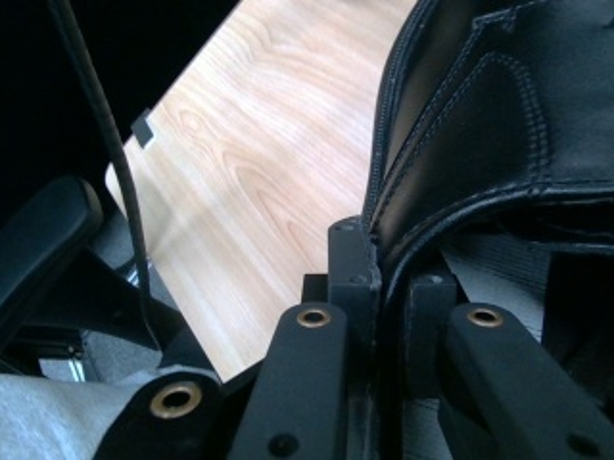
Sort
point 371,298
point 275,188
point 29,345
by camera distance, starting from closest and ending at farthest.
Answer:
point 371,298, point 275,188, point 29,345

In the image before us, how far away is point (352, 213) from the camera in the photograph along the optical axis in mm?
324

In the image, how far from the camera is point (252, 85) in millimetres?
430

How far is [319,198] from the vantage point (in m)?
0.34

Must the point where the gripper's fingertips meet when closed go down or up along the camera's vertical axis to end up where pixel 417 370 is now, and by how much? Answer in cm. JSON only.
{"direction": "down", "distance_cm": 2.1}

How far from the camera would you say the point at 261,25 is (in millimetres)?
453

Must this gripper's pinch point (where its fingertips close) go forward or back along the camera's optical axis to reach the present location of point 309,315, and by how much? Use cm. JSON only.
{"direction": "back", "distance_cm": 3.5}

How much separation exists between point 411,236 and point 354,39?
13.58 inches

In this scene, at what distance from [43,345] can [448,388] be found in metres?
1.54

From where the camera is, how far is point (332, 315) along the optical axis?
0.07m

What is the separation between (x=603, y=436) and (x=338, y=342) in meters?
0.04

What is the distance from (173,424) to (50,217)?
411mm

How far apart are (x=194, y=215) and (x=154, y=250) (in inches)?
2.23

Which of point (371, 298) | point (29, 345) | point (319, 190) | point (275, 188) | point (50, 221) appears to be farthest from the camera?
point (29, 345)

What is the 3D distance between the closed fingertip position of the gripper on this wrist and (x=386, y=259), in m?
0.03

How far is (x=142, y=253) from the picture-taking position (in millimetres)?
418

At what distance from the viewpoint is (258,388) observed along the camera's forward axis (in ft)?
0.19

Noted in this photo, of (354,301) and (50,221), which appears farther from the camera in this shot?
(50,221)

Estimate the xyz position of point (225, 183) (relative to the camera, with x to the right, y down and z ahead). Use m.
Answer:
(-0.076, -0.045, 0.405)

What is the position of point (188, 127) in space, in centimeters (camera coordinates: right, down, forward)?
(-12.6, -11.1, 46.0)

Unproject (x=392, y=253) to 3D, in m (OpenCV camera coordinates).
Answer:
(0.018, 0.005, 0.085)

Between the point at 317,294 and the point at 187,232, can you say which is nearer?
the point at 317,294

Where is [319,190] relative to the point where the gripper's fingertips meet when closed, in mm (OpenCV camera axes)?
(-7, -39, 235)

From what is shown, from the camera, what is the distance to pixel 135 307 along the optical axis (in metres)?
0.51

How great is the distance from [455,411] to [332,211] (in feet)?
0.89

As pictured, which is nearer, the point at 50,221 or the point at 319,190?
the point at 319,190

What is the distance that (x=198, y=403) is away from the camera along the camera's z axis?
58 millimetres
